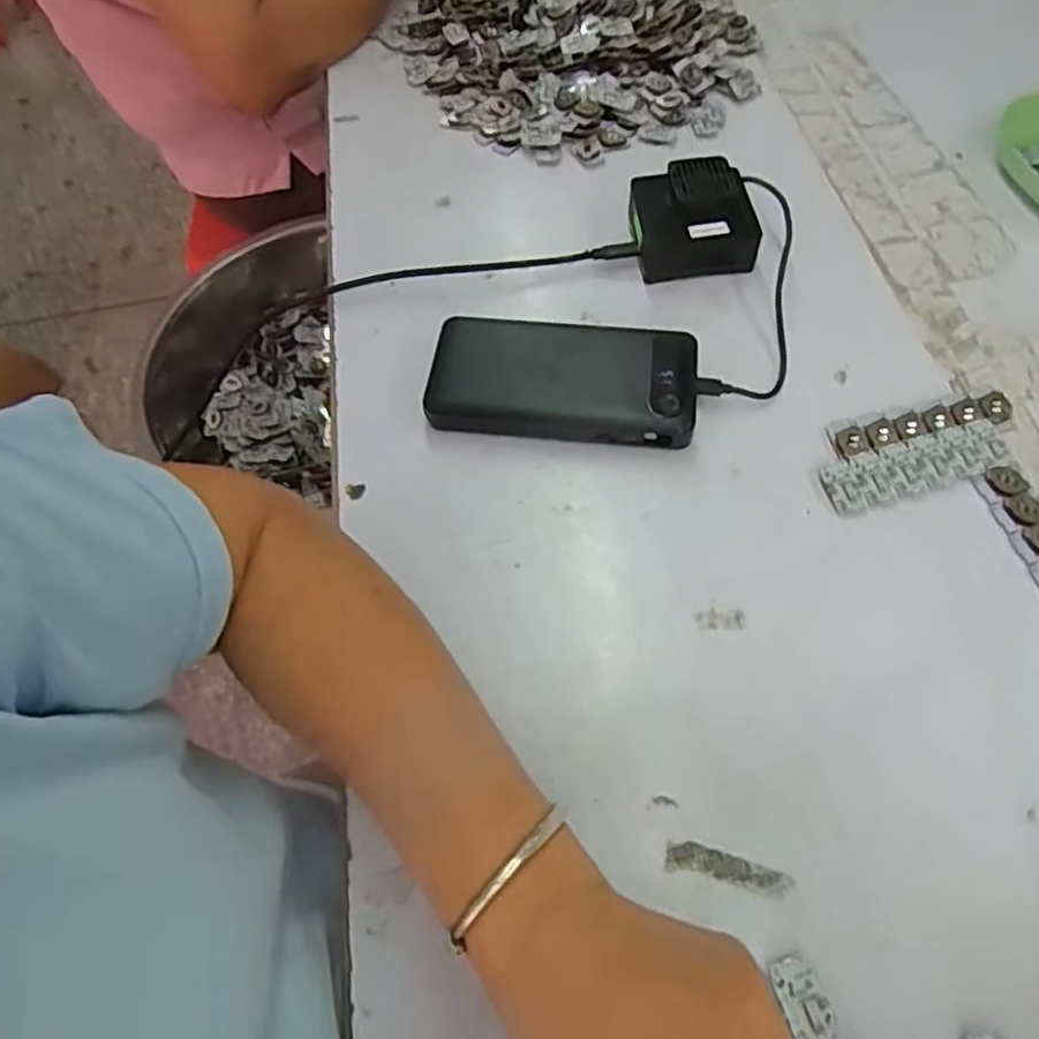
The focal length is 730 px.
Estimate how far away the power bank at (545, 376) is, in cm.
43.2
